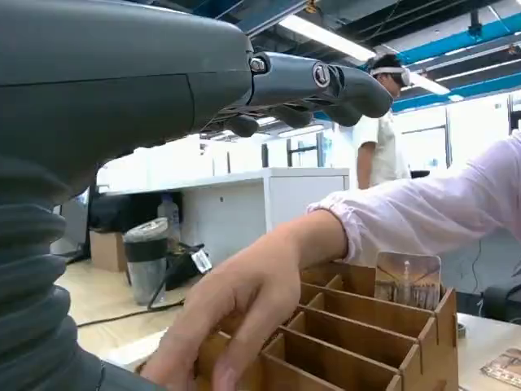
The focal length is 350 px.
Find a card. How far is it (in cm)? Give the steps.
Location: (407, 273)
Edge pixels: (376, 278), (440, 283)
Span in the image = sqrt((440 - 376)**2 + (283 - 278)**2) = 64 px
True span ~ 5.2 cm
Distance from the camera = focal length * true span / span in the image = 350 * 5.2 / 64 = 28.4 cm
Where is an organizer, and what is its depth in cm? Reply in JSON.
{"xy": [357, 342], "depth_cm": 25.4}
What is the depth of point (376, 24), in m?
3.657
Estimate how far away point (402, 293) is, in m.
0.276
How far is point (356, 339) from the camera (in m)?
0.254
